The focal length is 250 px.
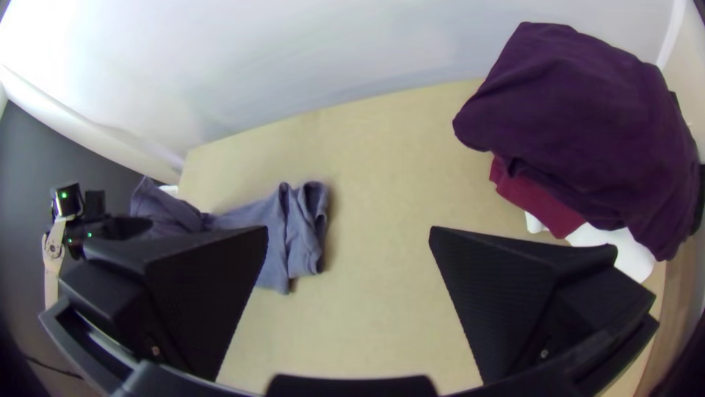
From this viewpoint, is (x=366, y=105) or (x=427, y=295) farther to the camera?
(x=366, y=105)

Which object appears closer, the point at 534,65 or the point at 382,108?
the point at 534,65

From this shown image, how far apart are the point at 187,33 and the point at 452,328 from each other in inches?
26.56

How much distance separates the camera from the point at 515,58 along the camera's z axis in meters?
0.190

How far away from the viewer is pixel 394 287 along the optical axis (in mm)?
308

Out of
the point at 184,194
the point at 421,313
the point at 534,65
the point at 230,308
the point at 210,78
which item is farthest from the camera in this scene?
the point at 184,194

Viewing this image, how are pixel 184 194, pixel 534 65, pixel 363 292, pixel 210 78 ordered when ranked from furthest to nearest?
pixel 184 194 → pixel 210 78 → pixel 363 292 → pixel 534 65

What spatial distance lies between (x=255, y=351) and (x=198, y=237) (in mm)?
475

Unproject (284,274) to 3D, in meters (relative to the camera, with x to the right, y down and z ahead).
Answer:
(-0.113, 0.174, 0.380)

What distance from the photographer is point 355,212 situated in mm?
378

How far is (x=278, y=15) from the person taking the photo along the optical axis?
36.3 cm

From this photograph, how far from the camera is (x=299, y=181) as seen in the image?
45.4 centimetres

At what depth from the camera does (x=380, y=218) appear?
13.95 inches

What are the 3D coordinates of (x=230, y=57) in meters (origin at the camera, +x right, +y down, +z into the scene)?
(-0.263, -0.239, 0.460)

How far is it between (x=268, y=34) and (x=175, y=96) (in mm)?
394

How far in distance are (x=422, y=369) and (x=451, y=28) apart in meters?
0.520

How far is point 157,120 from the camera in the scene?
680 mm

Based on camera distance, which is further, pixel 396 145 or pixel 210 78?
pixel 210 78

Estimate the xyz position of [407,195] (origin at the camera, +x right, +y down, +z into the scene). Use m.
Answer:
(0.077, 0.038, 0.347)

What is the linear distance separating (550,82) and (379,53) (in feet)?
1.102

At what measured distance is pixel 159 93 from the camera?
0.551 metres

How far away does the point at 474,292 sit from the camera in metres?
0.069

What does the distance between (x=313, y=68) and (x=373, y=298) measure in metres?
0.438
